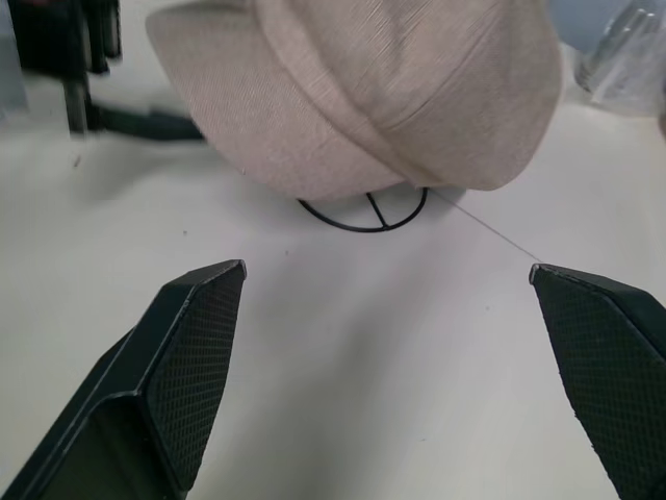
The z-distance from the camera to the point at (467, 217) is 345 mm.
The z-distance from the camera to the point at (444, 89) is 170 mm.
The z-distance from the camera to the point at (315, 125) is 188 mm.
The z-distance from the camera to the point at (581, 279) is 82 mm.
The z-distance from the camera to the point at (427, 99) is 170 mm.
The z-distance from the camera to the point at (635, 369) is 65 mm.
